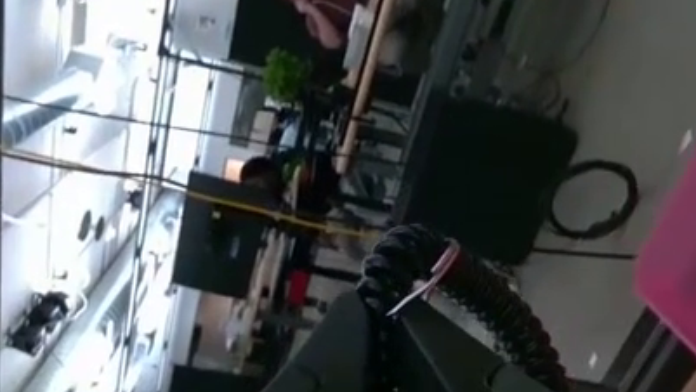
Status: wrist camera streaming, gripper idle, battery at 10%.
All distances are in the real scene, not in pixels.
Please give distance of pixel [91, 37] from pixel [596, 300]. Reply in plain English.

The 3D distance between pixel [91, 37] and pixel [596, 300] comes to 11.2 ft.

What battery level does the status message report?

The status message reports a battery level of 10%.

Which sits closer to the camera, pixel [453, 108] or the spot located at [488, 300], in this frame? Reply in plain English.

Comparing pixel [453, 108] and the spot located at [488, 300], the smaller distance from the camera belongs to the spot located at [488, 300].

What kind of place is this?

It looks like an indoor workspace, such as an office or a lab, with desks and bright ceiling lights.

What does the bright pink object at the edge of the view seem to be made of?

It looks like it's made of plastic.

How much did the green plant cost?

I can't tell from the photo what the plant cost.

